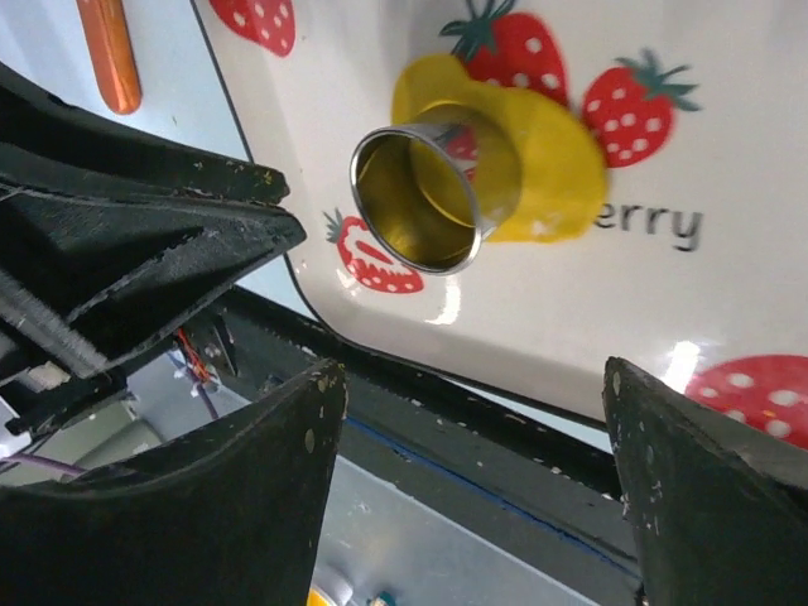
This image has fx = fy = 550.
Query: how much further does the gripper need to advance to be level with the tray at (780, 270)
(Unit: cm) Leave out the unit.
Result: 4.4
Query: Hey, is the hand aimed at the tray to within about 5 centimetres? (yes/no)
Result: No
